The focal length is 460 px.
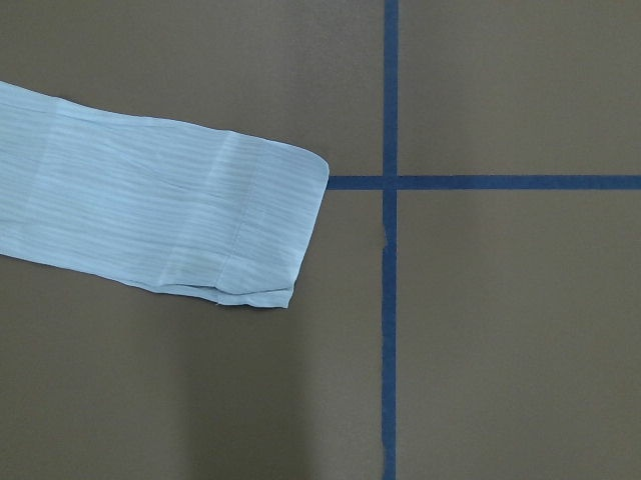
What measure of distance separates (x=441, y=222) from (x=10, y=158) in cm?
31.4

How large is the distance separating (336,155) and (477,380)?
18.5 centimetres

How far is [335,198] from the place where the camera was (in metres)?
0.327

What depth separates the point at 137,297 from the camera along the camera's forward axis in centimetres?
33.2

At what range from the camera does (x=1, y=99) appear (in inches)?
13.27

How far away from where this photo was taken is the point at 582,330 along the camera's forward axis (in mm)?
318

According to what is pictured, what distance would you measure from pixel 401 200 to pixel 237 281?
127 mm

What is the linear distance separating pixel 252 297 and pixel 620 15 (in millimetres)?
324

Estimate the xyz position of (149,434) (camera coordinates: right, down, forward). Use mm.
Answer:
(-122, 139, 327)

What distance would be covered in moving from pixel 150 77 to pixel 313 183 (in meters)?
0.142

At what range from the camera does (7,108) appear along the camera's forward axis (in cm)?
33.7

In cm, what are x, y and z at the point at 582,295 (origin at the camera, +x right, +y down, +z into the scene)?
(18.0, 3.9, 31.9)

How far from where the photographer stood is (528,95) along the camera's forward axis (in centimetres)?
32.3

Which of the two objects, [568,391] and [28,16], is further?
[28,16]

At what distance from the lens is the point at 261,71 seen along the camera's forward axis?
331mm

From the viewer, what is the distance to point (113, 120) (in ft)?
1.092

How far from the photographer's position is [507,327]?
0.320 m

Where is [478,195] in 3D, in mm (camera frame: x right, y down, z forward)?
(109, -30, 323)

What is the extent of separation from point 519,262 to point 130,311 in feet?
0.905
